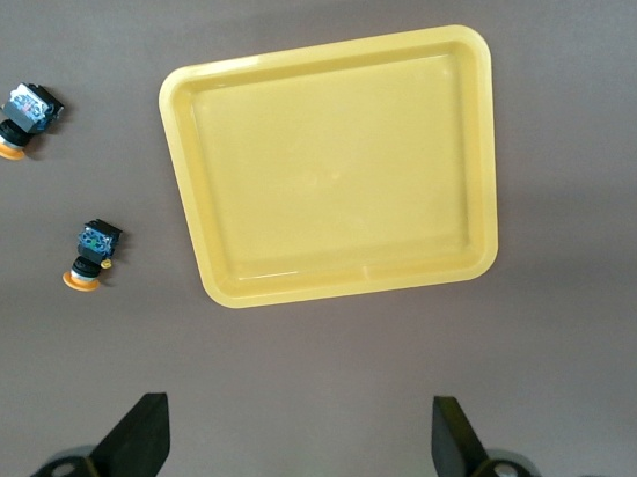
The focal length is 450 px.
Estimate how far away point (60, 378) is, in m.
0.583
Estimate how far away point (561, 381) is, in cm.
56.9
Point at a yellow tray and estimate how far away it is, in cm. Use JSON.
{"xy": [332, 166], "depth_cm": 49.2}
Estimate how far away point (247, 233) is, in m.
0.518
